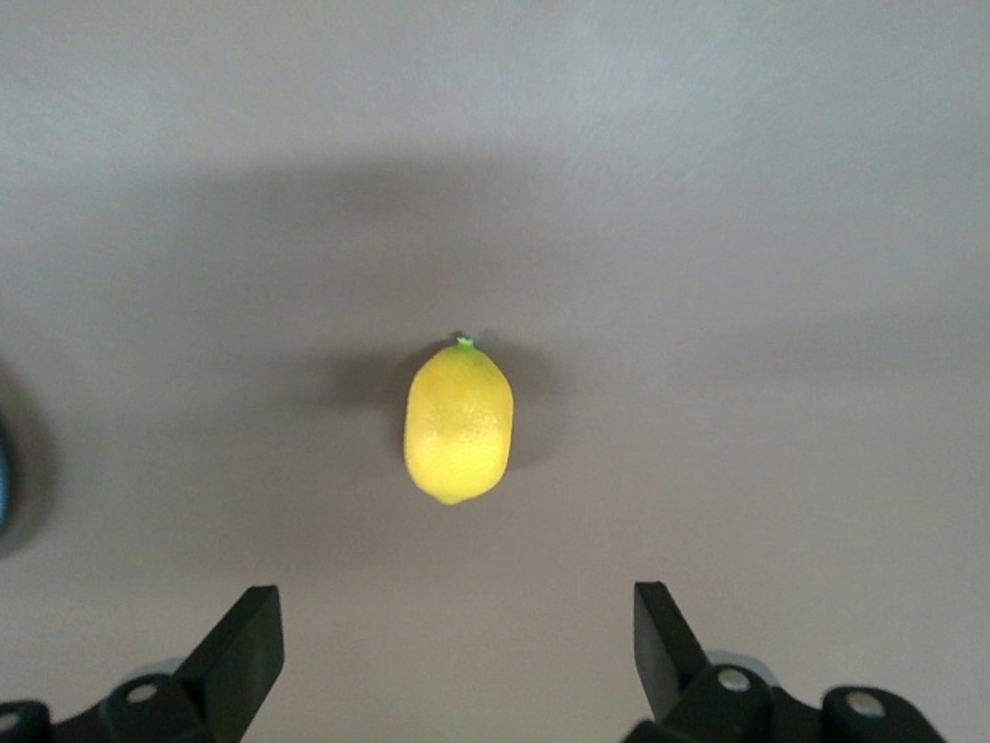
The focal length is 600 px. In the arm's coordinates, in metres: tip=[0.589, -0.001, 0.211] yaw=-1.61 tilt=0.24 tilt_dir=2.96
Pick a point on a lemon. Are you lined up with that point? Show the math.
Lemon: pixel (458, 424)
Going straight down, the gripper lands at: (486, 370)
Error right in the picture: about -0.013 m
Error up in the picture: about -0.021 m
Picture right, in the arm's axes = (cos(yaw), sin(yaw)) = (cos(-1.61), sin(-1.61)) = (-0.039, -0.999)
Picture up, in the arm's axes = (-sin(yaw), cos(yaw)) = (0.999, -0.039)
Move = error right * picture right + error up * picture up = -0.013 * (-0.039, -0.999) + (-0.021) * (0.999, -0.039) = (-0.020, 0.014) m
New position = tip + move = (0.589, -0.001) + (-0.020, 0.014) = (0.569, 0.013) m
Distance to move = sqrt((-0.020)^2 + 0.014^2) = 0.024 m
Lined up (within 0.02 m)? 0.024 >= 0.02, so no
